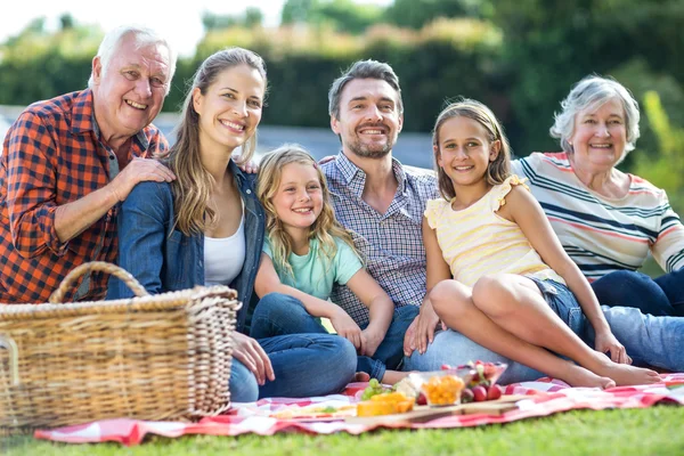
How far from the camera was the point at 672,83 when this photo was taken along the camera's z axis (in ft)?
55.5

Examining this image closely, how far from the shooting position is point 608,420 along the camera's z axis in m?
3.29

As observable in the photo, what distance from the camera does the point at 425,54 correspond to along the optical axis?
1833cm

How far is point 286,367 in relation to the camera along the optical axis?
402 centimetres

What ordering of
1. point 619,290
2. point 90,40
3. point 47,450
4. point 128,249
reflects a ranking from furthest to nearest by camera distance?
point 90,40 > point 619,290 > point 128,249 > point 47,450

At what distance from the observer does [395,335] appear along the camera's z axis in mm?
4605

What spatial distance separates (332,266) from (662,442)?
2056mm

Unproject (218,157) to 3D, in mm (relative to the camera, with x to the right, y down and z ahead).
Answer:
(-574, -325, 4414)

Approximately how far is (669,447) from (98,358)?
6.25 feet

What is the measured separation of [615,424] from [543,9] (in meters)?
17.1

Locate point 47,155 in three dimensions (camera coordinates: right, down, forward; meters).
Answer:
(-1.31, -0.32, 4.23)

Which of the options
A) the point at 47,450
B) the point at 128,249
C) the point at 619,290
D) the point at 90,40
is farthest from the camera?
the point at 90,40

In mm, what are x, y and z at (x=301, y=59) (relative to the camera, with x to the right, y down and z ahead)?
(-787, -3269, 18500)

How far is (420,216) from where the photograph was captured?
201 inches

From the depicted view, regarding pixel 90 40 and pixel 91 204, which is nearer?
pixel 91 204

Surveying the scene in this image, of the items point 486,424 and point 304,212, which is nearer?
point 486,424

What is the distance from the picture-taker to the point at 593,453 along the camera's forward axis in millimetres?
2865

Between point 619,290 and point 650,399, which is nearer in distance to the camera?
point 650,399

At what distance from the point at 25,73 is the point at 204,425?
17.2m

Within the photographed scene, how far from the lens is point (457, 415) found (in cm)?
339

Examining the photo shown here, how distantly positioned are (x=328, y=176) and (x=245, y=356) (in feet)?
4.98

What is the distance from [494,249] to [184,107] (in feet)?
5.24

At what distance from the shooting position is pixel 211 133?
14.2 feet
